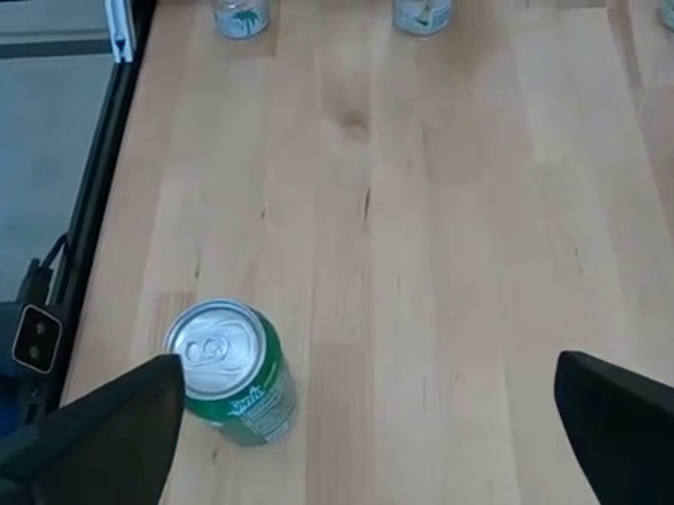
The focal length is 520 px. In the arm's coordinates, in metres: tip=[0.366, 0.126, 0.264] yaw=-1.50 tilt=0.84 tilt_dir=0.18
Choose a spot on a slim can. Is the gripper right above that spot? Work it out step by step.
Slim can: pixel (222, 338)
Spot straight below the gripper: (386, 499)
Offset right in the image ~ -0.079 m
Offset up in the image ~ 0.068 m
Image right, in the arm's axes = (cos(yaw), sin(yaw)) = (cos(-1.50), sin(-1.50)) = (0.071, -0.997)
Image up, in the arm's axes = (-sin(yaw), cos(yaw)) = (0.997, 0.071)
Move = offset right * image right + offset up * image up = -0.079 * (0.071, -0.997) + 0.068 * (0.997, 0.071) = (0.062, 0.084) m
Target = tip + move = (0.366, 0.126) + (0.062, 0.084) = (0.428, 0.210) m
Length of the move = sqrt(0.062**2 + 0.084**2) = 0.104 m
Lined up (within 0.02 m)? 0.104 >= 0.02, so no
